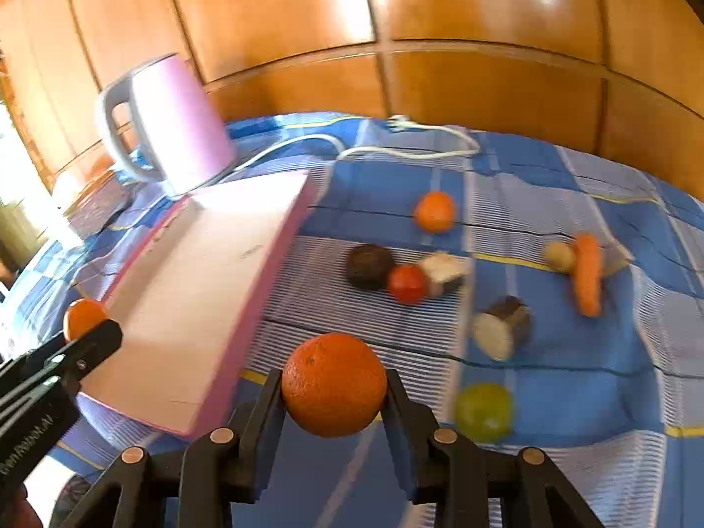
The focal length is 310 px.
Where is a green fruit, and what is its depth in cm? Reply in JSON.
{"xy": [482, 411], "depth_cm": 13.1}
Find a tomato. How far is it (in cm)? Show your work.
Pixel: (407, 284)
Edge pixels: (387, 284), (429, 284)
Size in pixels = 429 - 387 = 42 px
Physical size ~ 3.0 cm
Distance = focal length * physical size / size in pixels = 310 * 3.0 / 42 = 22.1 cm
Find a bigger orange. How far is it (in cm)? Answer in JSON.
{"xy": [333, 396], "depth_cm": 9.3}
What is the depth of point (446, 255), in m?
0.207
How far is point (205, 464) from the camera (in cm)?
6.2
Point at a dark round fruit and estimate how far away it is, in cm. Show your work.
Pixel: (369, 267)
Edge pixels: (360, 289), (377, 244)
Size in pixels = sqrt((377 - 360)**2 + (289 - 244)**2) = 48 px
Physical size ~ 3.7 cm
Distance = focal length * physical size / size in pixels = 310 * 3.7 / 48 = 23.9 cm
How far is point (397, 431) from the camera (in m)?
0.084
